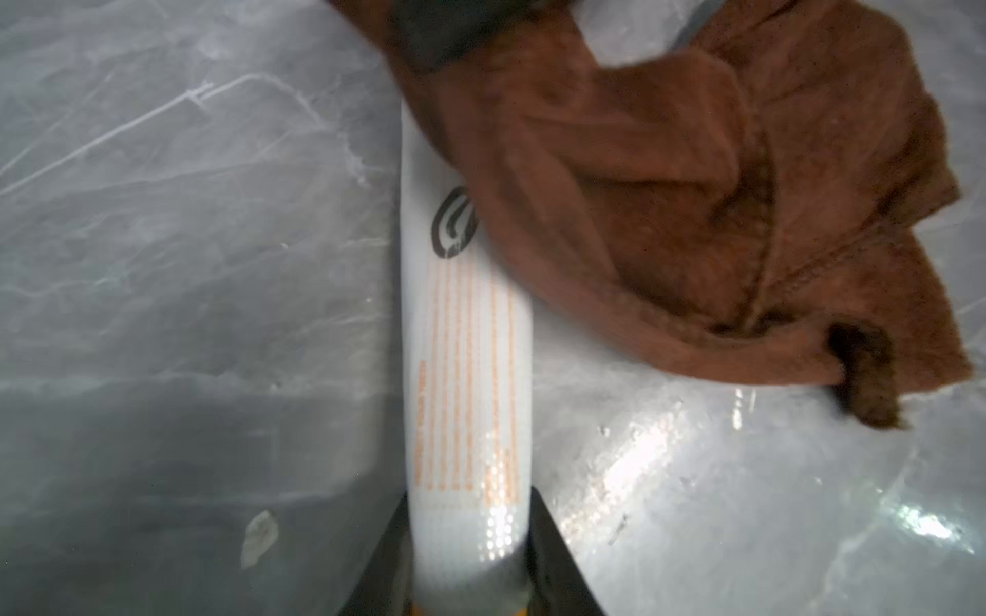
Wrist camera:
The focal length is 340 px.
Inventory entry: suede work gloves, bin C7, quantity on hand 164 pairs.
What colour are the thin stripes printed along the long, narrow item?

Pale orange

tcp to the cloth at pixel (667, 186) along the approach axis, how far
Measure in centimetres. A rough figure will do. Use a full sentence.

The fingertips would come level with the cloth at pixel (667, 186) after a forward move of 4 cm.

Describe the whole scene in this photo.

A long, narrow white item with orange stripes and a dark oval mark lies on a grey, marble-look surface, with dark gripper tips at its lower end. A crumpled brown, suede-like piece of fabric covers part of it and spreads out to the right. Bright reflections show on the shiny surface at the lower right.

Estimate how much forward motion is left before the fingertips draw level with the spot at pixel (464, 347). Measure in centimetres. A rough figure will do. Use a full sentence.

The forward distance from the fingertips along the approach axis to the spot at pixel (464, 347) is 1 cm.

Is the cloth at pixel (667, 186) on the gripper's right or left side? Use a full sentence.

Relative to the end effector, the cloth at pixel (667, 186) falls on the right.

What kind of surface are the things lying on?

They are lying on a shiny grey surface with pale, marble-like veins.

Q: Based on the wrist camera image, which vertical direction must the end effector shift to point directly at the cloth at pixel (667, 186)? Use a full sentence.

In the wrist camera image, pointing straight at the cloth at pixel (667, 186) requires the gripper to move up.

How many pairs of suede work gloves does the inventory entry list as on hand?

The entry lists 164 pairs on hand.

